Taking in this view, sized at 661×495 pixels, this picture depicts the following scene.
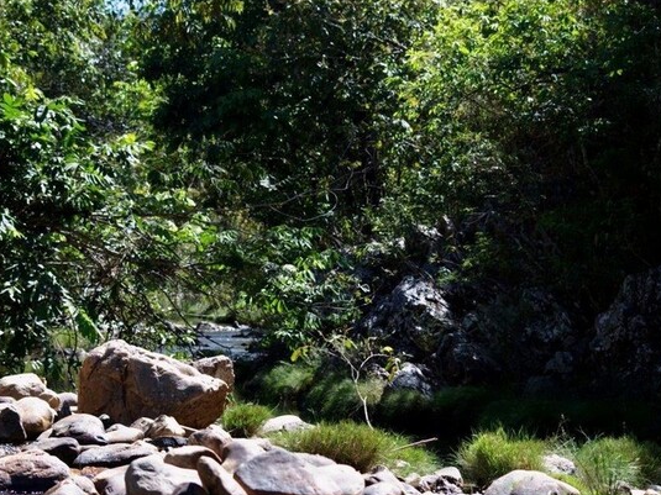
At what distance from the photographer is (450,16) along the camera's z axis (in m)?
15.5

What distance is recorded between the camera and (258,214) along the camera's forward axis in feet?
54.4

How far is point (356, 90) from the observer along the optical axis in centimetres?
1833

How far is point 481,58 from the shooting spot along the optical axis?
13.5 m

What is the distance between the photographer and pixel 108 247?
11.1 metres

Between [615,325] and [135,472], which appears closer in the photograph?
[135,472]

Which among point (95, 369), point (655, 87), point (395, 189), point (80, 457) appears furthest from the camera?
point (395, 189)

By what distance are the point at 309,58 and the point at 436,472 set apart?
1070cm

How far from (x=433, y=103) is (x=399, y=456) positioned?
596cm

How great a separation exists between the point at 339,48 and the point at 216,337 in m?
6.68

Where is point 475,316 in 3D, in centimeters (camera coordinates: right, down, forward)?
(205, 98, 1529)

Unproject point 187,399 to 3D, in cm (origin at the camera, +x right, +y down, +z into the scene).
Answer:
(-127, 134, 956)

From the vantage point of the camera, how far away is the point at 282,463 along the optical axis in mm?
6389

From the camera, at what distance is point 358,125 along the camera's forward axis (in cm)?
1864

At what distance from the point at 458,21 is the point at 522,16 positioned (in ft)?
4.23

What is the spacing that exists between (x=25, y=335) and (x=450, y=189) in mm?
6541

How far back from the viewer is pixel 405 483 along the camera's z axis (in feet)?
27.8

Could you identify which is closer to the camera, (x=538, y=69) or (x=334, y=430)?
(x=334, y=430)

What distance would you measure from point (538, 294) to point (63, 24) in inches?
323

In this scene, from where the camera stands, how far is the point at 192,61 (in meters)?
20.0

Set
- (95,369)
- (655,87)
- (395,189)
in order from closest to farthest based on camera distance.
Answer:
(95,369) < (655,87) < (395,189)

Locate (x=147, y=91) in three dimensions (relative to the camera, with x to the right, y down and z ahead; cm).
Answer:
(-376, -320, 2222)

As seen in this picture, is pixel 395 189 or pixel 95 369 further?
pixel 395 189
